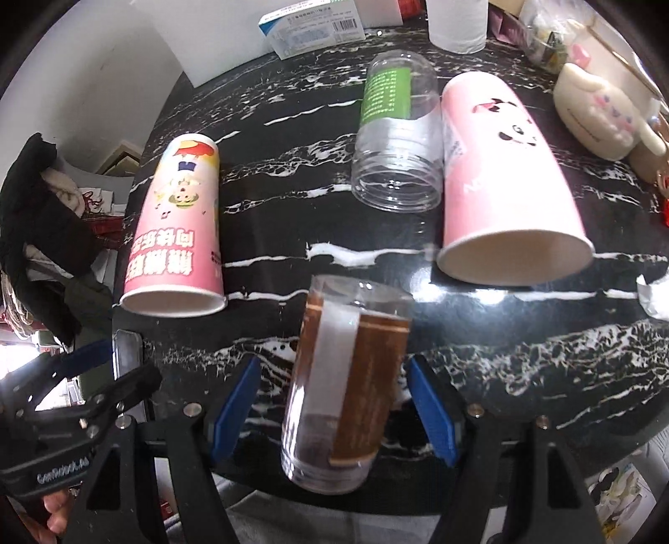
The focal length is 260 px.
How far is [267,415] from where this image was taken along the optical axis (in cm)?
18.7

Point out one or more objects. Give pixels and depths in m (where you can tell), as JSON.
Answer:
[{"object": "green label", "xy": [388, 95], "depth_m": 0.124}, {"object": "paper roll", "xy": [458, 18]}, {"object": "white box", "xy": [311, 27]}, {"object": "pink panda cup", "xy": [506, 176], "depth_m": 0.083}, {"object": "brown label", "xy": [371, 391], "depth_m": 0.112}]

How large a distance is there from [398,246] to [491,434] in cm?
13.6

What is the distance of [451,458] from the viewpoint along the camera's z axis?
0.202 ft

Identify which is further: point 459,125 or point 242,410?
point 459,125

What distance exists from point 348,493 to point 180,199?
0.876ft

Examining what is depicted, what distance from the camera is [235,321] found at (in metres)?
0.205

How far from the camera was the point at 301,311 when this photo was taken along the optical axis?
7.41 inches

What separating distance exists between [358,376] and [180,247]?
5.47 inches

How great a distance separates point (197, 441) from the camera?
6.2 centimetres

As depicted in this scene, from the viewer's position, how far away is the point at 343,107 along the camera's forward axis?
0.660 ft

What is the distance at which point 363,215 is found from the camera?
183 millimetres

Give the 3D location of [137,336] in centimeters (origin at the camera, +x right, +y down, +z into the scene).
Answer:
(-23.5, 5.7, 24.0)

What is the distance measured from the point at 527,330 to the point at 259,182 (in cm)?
25.1

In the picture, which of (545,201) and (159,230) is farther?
(159,230)

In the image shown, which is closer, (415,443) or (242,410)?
(242,410)

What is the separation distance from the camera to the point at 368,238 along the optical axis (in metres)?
0.180

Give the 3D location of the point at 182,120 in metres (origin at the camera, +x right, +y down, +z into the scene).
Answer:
(-0.237, -0.265, 0.288)
